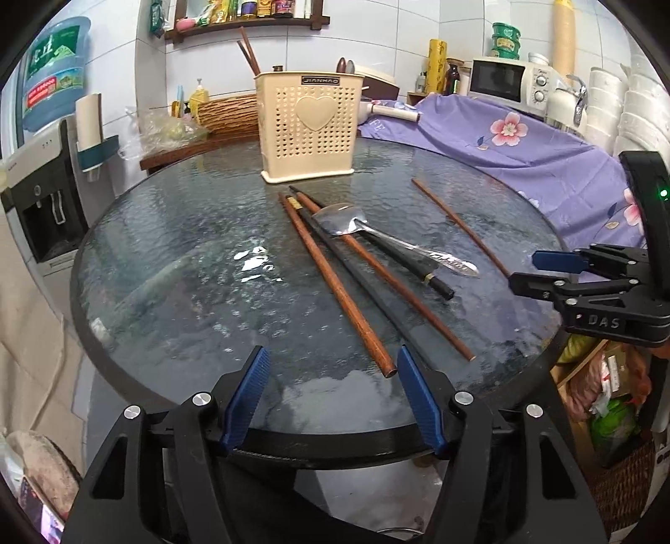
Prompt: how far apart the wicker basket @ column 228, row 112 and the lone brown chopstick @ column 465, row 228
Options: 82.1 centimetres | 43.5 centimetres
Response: 82.1 centimetres

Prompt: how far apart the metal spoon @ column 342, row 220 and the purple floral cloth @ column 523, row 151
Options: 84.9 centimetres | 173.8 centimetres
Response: 84.9 centimetres

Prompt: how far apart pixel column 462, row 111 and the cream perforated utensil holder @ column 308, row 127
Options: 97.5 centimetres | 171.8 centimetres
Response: 97.5 centimetres

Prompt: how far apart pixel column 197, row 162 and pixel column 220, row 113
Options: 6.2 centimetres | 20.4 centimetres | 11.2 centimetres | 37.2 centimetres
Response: 37.2 centimetres

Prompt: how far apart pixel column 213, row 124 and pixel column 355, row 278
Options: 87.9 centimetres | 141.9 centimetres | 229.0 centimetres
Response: 87.9 centimetres

